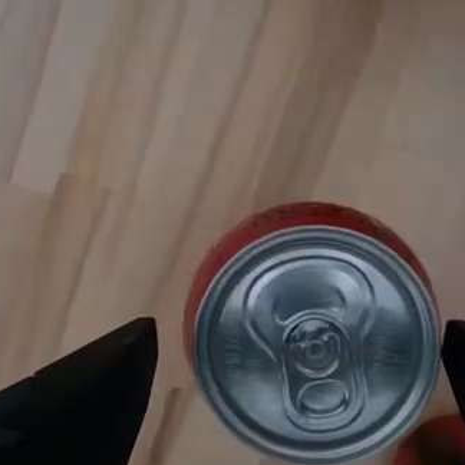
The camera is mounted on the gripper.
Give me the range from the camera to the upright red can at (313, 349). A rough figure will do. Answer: approximately 10 cm
